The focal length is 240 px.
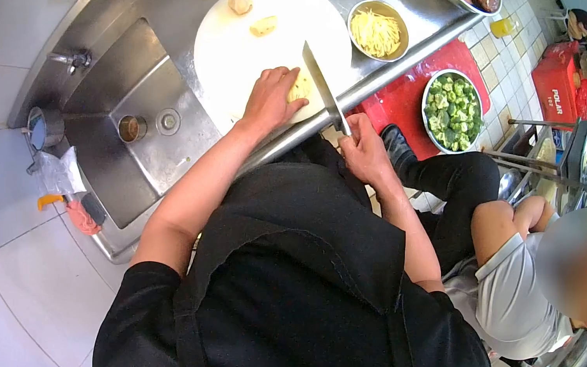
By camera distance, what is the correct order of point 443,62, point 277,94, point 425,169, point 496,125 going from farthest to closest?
point 496,125 > point 443,62 > point 425,169 > point 277,94

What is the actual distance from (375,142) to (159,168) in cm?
93.8

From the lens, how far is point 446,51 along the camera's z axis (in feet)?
2.56

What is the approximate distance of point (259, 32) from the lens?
0.45m

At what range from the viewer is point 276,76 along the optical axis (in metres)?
0.44

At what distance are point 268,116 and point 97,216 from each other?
2.363 ft

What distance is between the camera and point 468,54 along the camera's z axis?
2.553 feet

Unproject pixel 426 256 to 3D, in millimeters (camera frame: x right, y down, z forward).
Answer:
(245, 139, 382)

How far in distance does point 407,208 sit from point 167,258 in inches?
15.27

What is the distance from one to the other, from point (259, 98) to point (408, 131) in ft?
2.17

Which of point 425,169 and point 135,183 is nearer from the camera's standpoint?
point 425,169

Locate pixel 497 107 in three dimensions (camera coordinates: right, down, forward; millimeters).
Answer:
(1703, -552, 1372)

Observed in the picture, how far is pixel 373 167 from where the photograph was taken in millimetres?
387

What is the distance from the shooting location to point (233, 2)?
40.2cm

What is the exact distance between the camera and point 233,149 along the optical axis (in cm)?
41.0

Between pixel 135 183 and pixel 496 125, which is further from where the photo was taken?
pixel 496 125

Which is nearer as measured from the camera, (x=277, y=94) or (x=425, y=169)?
(x=277, y=94)

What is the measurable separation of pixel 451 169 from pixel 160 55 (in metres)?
1.10

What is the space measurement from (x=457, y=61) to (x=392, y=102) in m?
0.43

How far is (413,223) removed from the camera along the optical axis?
0.39 metres

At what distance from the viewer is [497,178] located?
0.43m

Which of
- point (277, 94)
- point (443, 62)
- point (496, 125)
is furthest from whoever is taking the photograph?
point (496, 125)

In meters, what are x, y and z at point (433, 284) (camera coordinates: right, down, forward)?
(0.249, 0.185, 0.349)
